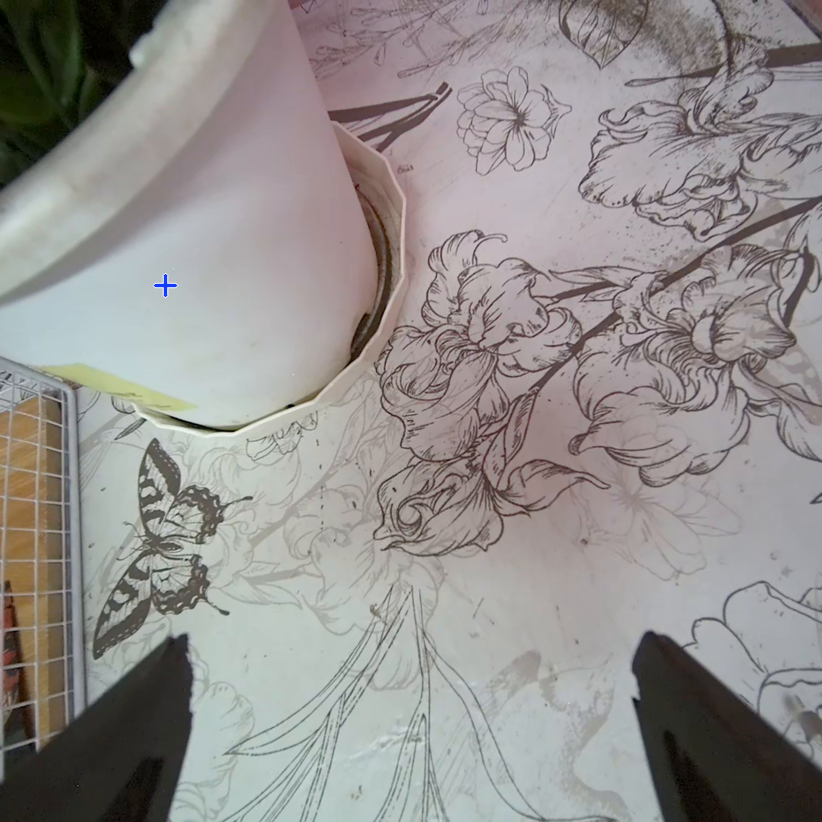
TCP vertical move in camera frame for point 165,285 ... Up
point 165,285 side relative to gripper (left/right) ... Left
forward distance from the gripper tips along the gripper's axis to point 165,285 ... 2.2 inches
